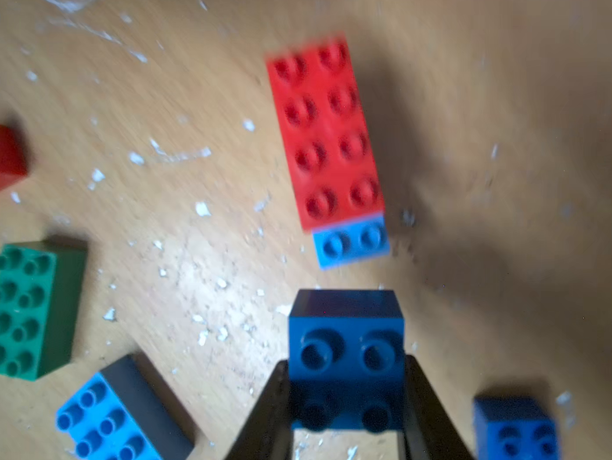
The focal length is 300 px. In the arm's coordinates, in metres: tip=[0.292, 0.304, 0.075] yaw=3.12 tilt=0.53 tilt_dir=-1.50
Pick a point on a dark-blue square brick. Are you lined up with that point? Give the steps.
Dark-blue square brick: at (346, 347)
Where the gripper would land: (334, 376)
Error right in the picture ≈ 0.004 m
Error up in the picture ≈ 0.014 m
Picture right, in the arm's axes = (cos(yaw), sin(yaw)) = (cos(3.12), sin(3.12)) = (-1.000, 0.022)
Picture up, in the arm's axes = (-sin(yaw), cos(yaw)) = (-0.022, -1.000)
Move = error right * picture right + error up * picture up = 0.004 * (-1.000, 0.022) + 0.014 * (-0.022, -1.000) = (-0.004, -0.014) m
New position = tip + move = (0.292, 0.304) + (-0.004, -0.014) = (0.288, 0.290) m
Distance to move = sqrt((-0.004)^2 + (-0.014)^2) = 0.015 m
Lined up (within 0.02 m)? 0.015 < 0.02, so yes
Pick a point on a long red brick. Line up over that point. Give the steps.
Long red brick: at (326, 133)
Where the gripper would land: (334, 376)
Error right in the picture ≈ -0.005 m
Error up in the picture ≈ 0.077 m
Picture right, in the arm's axes = (cos(yaw), sin(yaw)) = (cos(3.12), sin(3.12)) = (-1.000, 0.022)
Picture up, in the arm's axes = (-sin(yaw), cos(yaw)) = (-0.022, -1.000)
Move = error right * picture right + error up * picture up = -0.005 * (-1.000, 0.022) + 0.077 * (-0.022, -1.000) = (0.003, -0.077) m
New position = tip + move = (0.292, 0.304) + (0.003, -0.077) = (0.295, 0.227) m
Distance to move = sqrt(0.003^2 + (-0.077)^2) = 0.077 m
Lined up to begin with (within 0.02 m)? 0.077 >= 0.02, so no
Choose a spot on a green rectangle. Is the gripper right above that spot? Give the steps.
Green rectangle: at (30, 311)
Where the gripper would land: (334, 376)
Error right in the picture ≈ -0.167 m
Error up in the picture ≈ 0.000 m
Picture right, in the arm's axes = (cos(yaw), sin(yaw)) = (cos(3.12), sin(3.12)) = (-1.000, 0.022)
Picture up, in the arm's axes = (-sin(yaw), cos(yaw)) = (-0.022, -1.000)
Move = error right * picture right + error up * picture up = -0.167 * (-1.000, 0.022) + 0.000 * (-0.022, -1.000) = (0.167, -0.004) m
New position = tip + move = (0.292, 0.304) + (0.167, -0.004) = (0.459, 0.300) m
Distance to move = sqrt(0.167^2 + (-0.004)^2) = 0.167 m
Lined up (within 0.02 m)? 0.167 >= 0.02, so no
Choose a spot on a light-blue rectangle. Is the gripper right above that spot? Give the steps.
Light-blue rectangle: at (118, 420)
Where the gripper would land: (334, 376)
Error right in the picture ≈ -0.113 m
Error up in the picture ≈ -0.048 m
Picture right, in the arm's axes = (cos(yaw), sin(yaw)) = (cos(3.12), sin(3.12)) = (-1.000, 0.022)
Picture up, in the arm's axes = (-sin(yaw), cos(yaw)) = (-0.022, -1.000)
Move = error right * picture right + error up * picture up = -0.113 * (-1.000, 0.022) + (-0.048) * (-0.022, -1.000) = (0.114, 0.046) m
New position = tip + move = (0.292, 0.304) + (0.114, 0.046) = (0.406, 0.350) m
Distance to move = sqrt(0.114^2 + 0.046^2) = 0.123 m
Lined up (within 0.02 m)? 0.123 >= 0.02, so no
